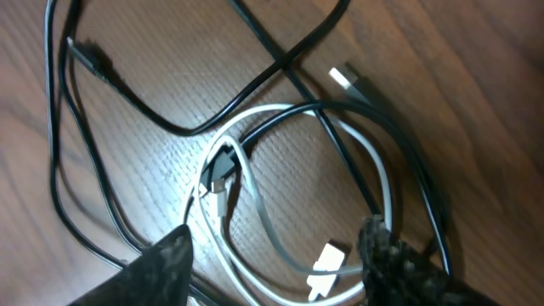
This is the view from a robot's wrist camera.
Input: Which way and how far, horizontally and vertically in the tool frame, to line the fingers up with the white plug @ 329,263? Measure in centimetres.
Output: right by 3.5 cm, down by 5.4 cm
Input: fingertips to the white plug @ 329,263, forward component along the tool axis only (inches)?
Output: roughly 1.8 in
